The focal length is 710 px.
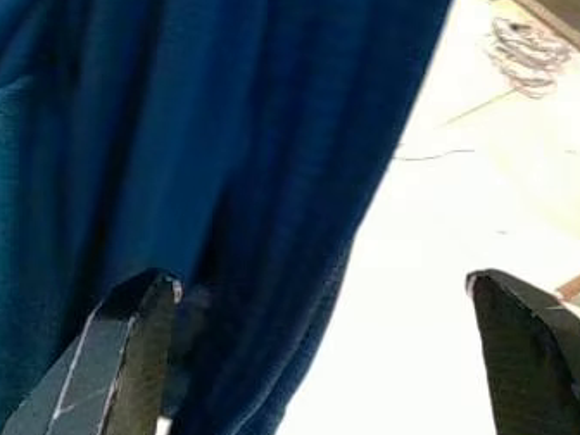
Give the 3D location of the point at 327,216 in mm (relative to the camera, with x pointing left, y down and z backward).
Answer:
(-6, 0, -112)

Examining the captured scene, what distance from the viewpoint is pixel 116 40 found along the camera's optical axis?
11.0 cm

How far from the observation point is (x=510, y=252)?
117.4 centimetres

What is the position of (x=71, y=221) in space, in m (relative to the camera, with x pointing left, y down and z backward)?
(0.038, 0.001, -0.123)

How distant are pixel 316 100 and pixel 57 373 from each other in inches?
2.13

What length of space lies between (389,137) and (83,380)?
5.5cm

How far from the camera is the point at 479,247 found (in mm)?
1161

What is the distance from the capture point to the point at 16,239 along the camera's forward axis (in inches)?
4.81

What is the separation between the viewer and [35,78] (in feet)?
0.39

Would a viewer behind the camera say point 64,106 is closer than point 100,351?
No

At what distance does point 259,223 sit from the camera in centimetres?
11.7

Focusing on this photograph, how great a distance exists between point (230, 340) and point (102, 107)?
4.6 cm

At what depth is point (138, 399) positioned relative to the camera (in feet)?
0.29

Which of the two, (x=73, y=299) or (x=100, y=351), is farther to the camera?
(x=73, y=299)

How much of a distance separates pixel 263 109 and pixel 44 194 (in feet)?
0.14

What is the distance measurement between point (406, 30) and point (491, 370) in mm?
51

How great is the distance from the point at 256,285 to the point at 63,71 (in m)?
0.05

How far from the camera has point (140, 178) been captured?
11.5cm

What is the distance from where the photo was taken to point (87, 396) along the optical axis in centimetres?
7.6

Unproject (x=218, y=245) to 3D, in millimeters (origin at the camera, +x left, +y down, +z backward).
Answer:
(12, 5, -119)
